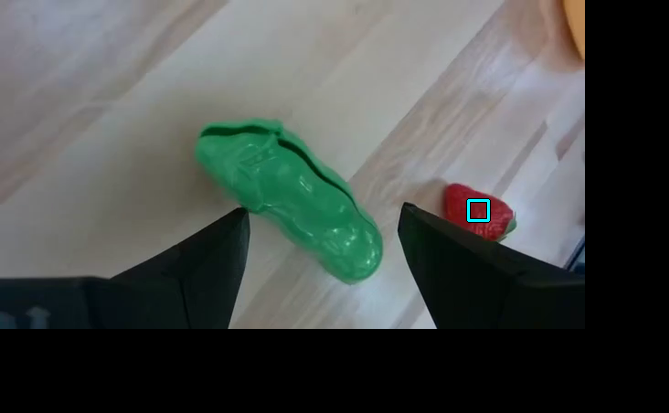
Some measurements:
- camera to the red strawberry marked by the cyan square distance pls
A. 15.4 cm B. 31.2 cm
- A
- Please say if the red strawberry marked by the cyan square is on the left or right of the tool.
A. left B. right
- B
